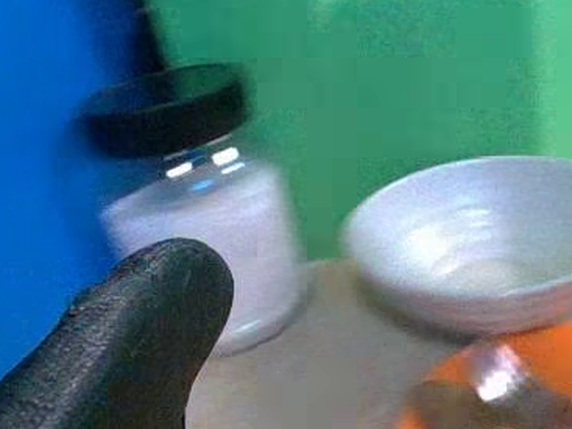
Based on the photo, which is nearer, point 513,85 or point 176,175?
point 176,175

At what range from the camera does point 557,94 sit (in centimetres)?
40.9

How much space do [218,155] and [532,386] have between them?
0.206 meters

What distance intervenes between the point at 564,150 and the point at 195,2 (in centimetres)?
26.6

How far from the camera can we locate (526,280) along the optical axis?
37.6 centimetres

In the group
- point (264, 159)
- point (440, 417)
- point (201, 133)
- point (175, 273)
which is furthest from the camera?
point (264, 159)

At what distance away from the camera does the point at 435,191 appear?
0.417 metres

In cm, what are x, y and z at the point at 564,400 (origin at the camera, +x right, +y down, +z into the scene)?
(13.1, 8.8, 28.3)

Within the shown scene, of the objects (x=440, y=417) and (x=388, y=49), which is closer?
(x=440, y=417)

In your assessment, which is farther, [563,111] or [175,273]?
[563,111]

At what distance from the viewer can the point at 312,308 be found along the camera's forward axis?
0.422 m

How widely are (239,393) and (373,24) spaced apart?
0.242 metres

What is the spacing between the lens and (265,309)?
0.395 meters

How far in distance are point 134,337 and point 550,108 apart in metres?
0.402

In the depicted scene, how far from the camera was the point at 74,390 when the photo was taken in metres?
0.065

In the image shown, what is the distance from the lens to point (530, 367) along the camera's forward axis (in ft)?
0.990

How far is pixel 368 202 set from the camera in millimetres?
407

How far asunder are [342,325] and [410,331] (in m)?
0.046

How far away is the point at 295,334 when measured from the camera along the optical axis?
403mm

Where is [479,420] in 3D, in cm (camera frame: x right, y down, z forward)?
(8.7, 9.3, 27.4)

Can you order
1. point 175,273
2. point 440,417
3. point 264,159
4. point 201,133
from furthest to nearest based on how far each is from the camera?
point 264,159 > point 201,133 > point 440,417 > point 175,273

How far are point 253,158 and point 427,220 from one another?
12.1 cm

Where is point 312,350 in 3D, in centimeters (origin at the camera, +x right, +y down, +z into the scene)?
(1.6, 8.3, 38.4)
